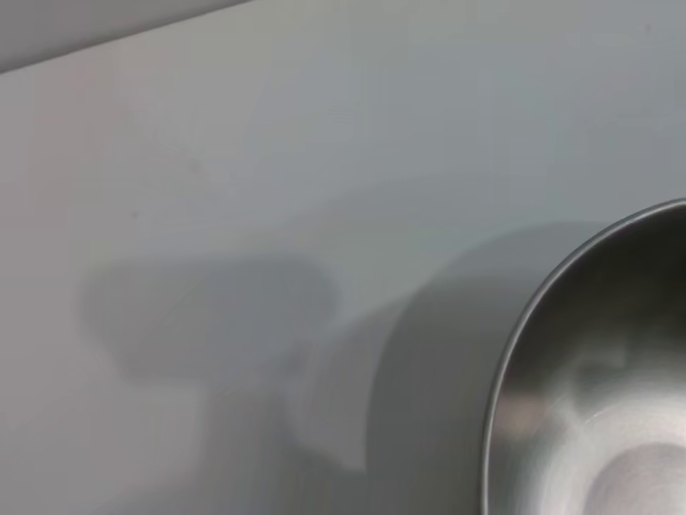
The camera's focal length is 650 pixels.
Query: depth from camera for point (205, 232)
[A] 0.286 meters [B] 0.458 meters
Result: A
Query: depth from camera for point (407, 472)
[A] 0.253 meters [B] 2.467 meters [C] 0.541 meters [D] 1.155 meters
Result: A
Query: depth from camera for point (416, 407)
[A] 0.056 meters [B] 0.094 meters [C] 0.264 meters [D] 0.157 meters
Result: C
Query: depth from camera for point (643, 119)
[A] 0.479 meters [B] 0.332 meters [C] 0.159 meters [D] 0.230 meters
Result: B
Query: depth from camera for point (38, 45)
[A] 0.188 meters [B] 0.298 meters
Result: B
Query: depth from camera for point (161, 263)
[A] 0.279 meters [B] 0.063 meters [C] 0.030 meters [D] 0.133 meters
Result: A
